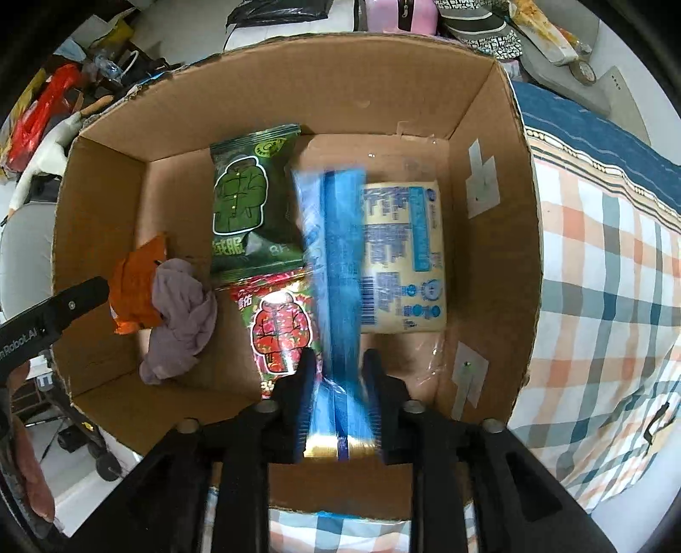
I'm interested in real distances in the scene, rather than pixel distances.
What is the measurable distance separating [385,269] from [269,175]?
9.8cm

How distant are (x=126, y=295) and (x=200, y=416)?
110mm

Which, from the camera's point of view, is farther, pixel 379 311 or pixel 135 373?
pixel 135 373

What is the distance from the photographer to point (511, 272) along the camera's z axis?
0.103m

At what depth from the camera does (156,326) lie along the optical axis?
16.7cm

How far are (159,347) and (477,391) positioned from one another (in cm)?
22.6

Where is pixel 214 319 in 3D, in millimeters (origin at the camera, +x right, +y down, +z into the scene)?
(-102, 25, 198)

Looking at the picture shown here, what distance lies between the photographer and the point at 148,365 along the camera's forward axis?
0.175 meters

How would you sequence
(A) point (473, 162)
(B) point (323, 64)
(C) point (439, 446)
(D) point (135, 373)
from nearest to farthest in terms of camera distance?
(C) point (439, 446)
(B) point (323, 64)
(A) point (473, 162)
(D) point (135, 373)

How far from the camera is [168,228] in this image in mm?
208

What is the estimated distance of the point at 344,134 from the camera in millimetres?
185

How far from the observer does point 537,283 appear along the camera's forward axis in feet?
0.274

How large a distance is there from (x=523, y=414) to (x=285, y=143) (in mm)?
307

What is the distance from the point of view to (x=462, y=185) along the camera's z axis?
0.515 feet

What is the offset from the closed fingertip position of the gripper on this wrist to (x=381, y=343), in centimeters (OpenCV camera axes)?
(3.0, 0.4, 6.2)

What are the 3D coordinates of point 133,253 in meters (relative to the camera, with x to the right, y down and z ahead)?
(-0.168, -0.029, 0.166)

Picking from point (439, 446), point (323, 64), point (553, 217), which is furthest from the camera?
point (553, 217)

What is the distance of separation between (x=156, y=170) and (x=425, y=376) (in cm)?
32.2

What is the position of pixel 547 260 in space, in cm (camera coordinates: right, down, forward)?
(17.8, -2.4, 17.1)

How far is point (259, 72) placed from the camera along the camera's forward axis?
0.110m

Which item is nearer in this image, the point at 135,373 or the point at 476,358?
the point at 476,358

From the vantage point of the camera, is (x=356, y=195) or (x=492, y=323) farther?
(x=356, y=195)

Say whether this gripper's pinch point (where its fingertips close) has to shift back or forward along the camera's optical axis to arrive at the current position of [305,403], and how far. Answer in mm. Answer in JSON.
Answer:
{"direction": "back", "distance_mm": 45}

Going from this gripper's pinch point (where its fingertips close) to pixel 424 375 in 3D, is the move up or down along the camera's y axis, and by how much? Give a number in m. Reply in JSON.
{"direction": "down", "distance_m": 0.031}

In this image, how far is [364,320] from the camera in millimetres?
149

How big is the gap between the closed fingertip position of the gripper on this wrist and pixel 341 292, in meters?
0.036

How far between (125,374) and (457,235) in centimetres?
34.2
